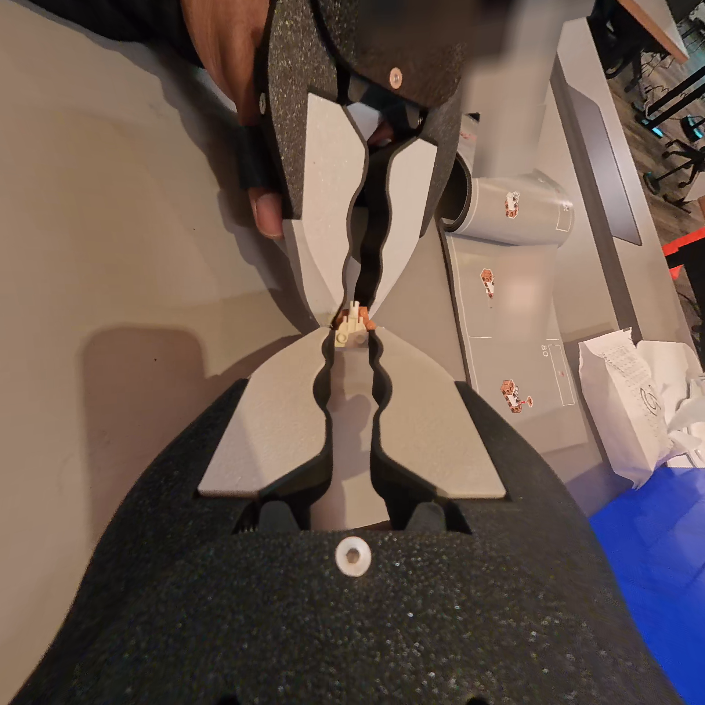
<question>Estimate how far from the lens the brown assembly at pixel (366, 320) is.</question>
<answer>15.1 centimeters</answer>
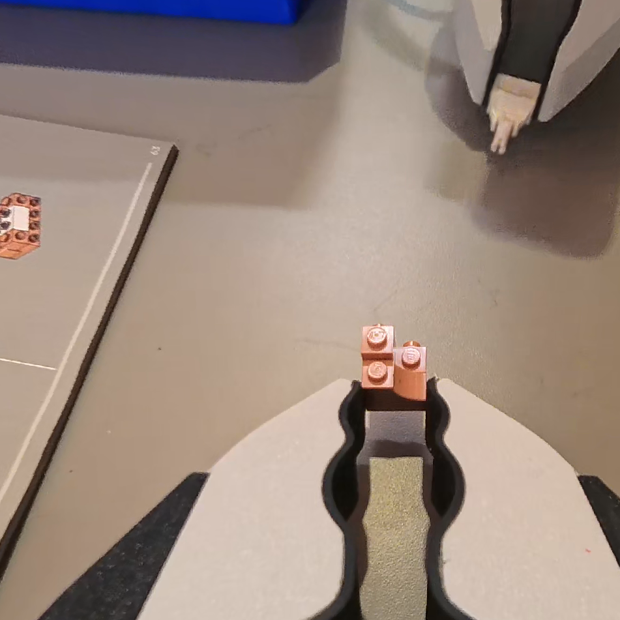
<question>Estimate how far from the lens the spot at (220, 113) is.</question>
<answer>23.2 centimeters</answer>
